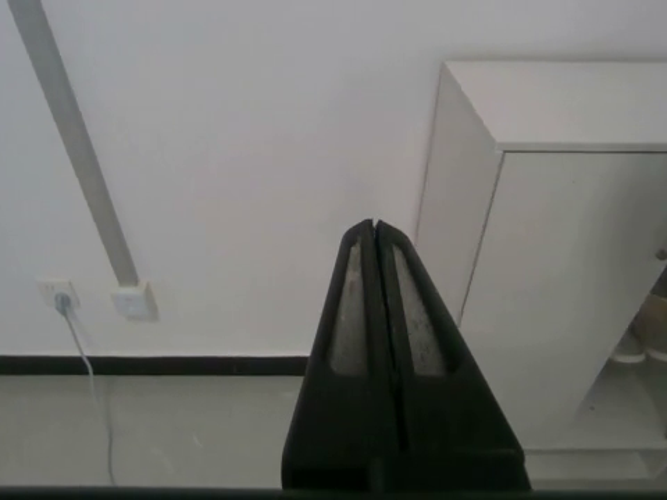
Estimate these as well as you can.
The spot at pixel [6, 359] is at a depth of 1.015 meters.
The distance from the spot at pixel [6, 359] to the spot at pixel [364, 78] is 0.988 meters.
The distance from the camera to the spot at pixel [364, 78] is 0.639 meters.
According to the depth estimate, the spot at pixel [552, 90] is 0.512 meters from the camera.
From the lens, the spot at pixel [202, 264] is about 0.847 meters away.
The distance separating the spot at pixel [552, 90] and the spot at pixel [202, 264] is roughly 0.629 meters.
